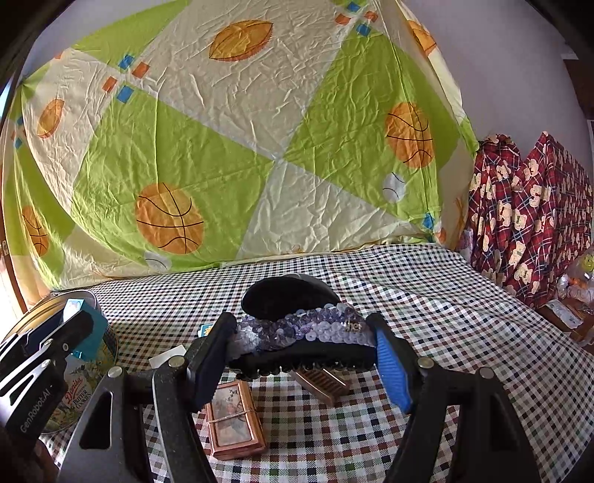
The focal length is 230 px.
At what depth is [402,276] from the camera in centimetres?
37.1

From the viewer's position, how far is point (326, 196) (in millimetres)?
450

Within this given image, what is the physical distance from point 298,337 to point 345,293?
0.26m

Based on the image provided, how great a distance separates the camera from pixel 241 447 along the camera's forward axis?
116 mm

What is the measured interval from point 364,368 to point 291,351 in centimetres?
3.6

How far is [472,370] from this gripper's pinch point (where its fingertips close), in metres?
0.20

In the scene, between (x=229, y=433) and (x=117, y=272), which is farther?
(x=117, y=272)

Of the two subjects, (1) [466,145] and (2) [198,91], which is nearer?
(2) [198,91]

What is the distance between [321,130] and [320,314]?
0.41 m

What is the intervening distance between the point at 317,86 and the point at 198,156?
27.7cm

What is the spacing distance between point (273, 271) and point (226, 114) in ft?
1.06

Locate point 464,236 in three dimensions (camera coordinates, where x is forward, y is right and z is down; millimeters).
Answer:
(537, 480, -56)

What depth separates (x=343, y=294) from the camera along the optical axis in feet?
1.12

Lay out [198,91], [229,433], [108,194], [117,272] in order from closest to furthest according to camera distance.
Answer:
1. [229,433]
2. [198,91]
3. [108,194]
4. [117,272]

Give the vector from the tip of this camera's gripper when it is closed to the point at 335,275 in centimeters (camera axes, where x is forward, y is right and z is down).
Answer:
(26.5, 6.1, -0.3)

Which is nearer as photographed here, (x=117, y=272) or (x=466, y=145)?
(x=117, y=272)

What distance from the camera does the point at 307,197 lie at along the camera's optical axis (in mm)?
445

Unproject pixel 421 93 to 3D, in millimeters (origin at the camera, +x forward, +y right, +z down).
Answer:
(392, 297, -398)

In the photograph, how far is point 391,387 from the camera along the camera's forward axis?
7.2cm

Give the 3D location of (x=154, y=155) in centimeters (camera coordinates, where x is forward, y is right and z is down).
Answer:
(35.5, -28.9, -20.0)

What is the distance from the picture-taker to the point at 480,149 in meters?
0.47

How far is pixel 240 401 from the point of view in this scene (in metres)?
0.16

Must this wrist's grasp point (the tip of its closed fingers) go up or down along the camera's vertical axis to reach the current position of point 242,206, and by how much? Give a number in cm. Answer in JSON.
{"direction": "up", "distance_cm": 13.2}

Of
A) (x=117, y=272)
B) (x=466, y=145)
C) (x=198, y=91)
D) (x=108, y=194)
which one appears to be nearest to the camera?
(x=198, y=91)

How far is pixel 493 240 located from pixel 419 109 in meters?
0.39

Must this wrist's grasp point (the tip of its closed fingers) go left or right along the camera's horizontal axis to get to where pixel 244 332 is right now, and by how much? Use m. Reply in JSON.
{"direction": "left", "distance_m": 0.026}

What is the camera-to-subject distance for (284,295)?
0.340 ft
